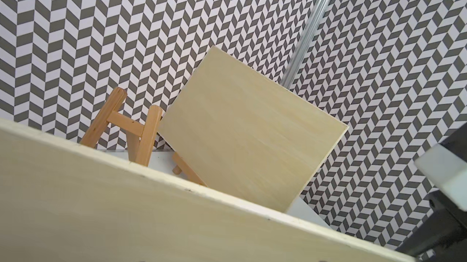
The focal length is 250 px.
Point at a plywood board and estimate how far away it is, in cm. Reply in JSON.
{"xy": [253, 139], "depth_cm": 49.8}
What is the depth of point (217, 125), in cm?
54.5
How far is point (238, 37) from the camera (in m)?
0.74
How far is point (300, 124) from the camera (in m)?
0.47
